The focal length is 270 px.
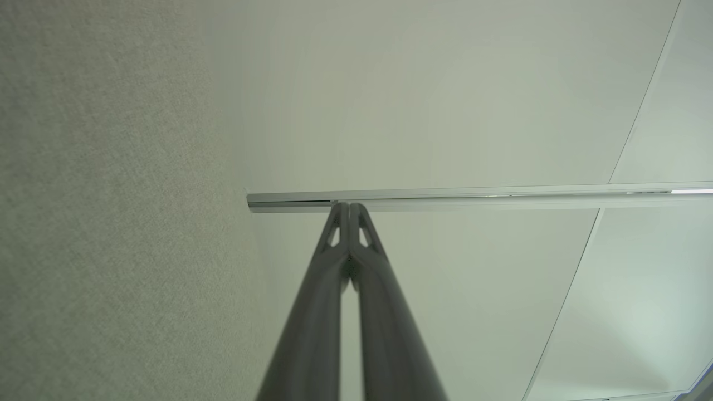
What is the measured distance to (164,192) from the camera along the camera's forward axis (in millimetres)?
224

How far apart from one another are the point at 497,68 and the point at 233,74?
570 millimetres

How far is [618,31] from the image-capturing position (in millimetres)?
512

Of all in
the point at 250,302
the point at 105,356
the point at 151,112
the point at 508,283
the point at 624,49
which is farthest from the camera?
the point at 508,283

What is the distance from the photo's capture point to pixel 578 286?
76.6cm

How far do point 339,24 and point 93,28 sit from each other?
1.603 ft

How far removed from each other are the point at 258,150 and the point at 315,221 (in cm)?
24.7

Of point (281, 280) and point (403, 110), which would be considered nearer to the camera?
point (403, 110)

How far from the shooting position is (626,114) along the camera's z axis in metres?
0.578

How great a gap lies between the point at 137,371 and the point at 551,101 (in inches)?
30.02

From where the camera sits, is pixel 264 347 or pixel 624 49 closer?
pixel 264 347

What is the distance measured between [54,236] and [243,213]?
25.7cm

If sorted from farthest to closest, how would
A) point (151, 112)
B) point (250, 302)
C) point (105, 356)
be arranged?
point (250, 302), point (151, 112), point (105, 356)

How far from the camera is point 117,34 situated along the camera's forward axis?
0.183 metres

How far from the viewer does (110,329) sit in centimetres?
16.6

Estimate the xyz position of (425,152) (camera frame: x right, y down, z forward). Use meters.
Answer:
(0.161, -0.090, 0.633)

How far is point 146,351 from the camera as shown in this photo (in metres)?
0.193

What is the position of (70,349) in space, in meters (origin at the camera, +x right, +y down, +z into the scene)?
(-0.158, 0.087, 0.140)

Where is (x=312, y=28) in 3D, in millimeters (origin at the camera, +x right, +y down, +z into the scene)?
(-92, -344, 570)

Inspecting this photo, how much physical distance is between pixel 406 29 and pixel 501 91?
23.4cm

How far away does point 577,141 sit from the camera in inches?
23.88

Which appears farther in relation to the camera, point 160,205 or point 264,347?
point 264,347

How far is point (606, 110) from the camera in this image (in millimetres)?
576
